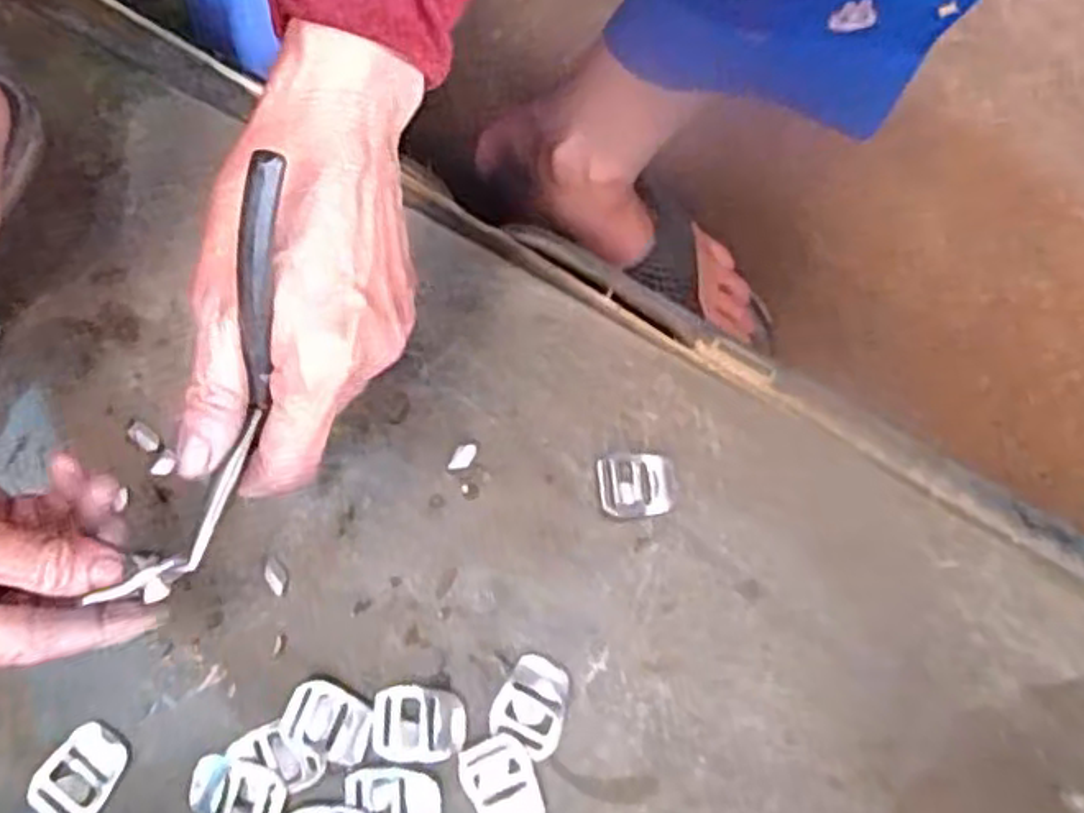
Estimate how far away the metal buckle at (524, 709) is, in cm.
40.1
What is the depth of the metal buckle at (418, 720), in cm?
39.7
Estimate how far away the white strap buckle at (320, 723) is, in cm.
39.6
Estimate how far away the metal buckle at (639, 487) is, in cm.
43.3
